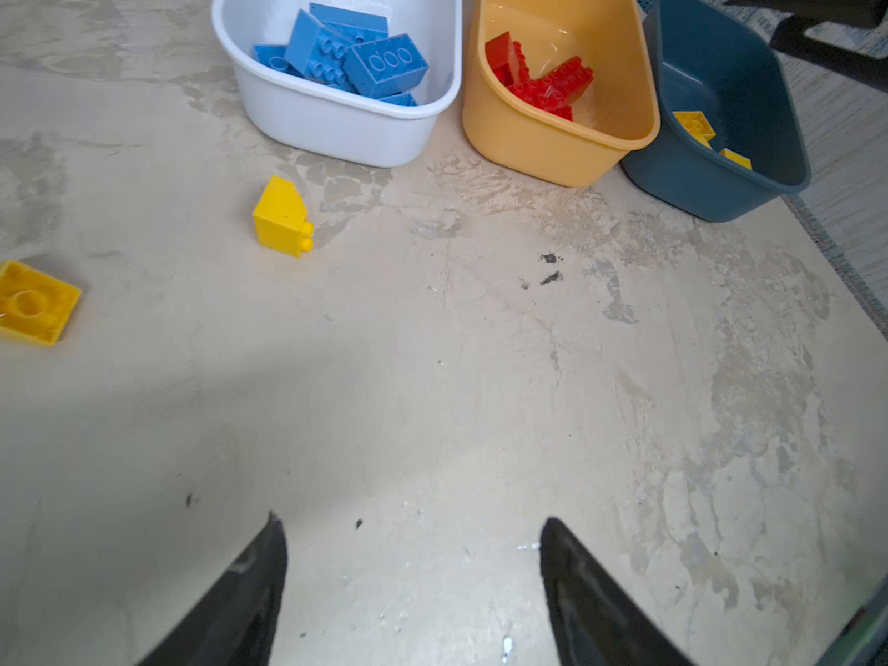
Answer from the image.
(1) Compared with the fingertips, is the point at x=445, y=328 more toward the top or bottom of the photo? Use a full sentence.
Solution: The point at x=445, y=328 is closer to the top edge than the fingertips.
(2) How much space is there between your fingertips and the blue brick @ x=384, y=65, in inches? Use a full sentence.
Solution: The gap between the jaw tips and the blue brick @ x=384, y=65 is about 11.9 in.
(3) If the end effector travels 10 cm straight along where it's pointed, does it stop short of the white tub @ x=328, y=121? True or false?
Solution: true
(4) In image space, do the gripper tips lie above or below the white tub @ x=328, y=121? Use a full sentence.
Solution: In the camera image, the gripper tips are below the white tub @ x=328, y=121.
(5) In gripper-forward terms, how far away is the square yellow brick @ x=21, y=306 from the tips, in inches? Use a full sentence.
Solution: The axial distance from the jaws to the square yellow brick @ x=21, y=306 is 4.4 in.
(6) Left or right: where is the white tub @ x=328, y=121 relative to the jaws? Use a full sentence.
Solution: Relative to the end effector, the white tub @ x=328, y=121 falls on the left.
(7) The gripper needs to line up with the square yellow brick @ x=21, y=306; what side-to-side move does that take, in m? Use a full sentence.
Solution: Measured sideways from the fingers, the position of the square yellow brick @ x=21, y=306 is 0.195 m left.
